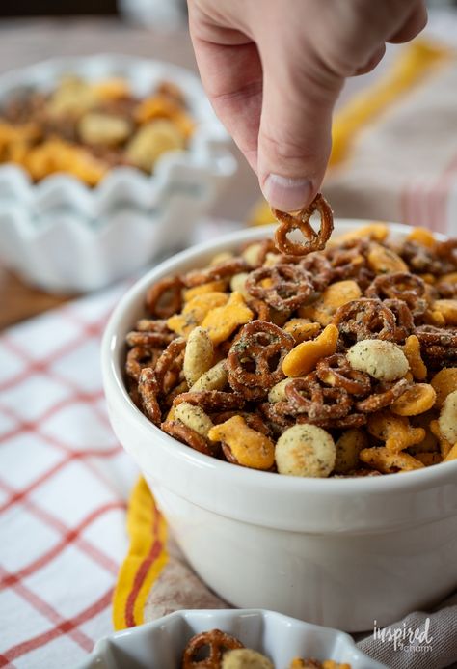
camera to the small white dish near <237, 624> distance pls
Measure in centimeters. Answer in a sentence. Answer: The camera is separated from the small white dish near <237, 624> by 41.2 cm.
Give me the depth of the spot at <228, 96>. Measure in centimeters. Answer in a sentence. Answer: The depth of the spot at <228, 96> is 42.7 cm.
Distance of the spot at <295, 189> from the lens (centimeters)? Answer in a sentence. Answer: The distance between the lens and the spot at <295, 189> is 38.7 cm.
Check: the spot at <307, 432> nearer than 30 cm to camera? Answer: Nope.
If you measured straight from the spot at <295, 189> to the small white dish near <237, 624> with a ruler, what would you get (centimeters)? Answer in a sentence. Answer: The vector from the spot at <295, 189> to the small white dish near <237, 624> has a length of 14.5 cm.
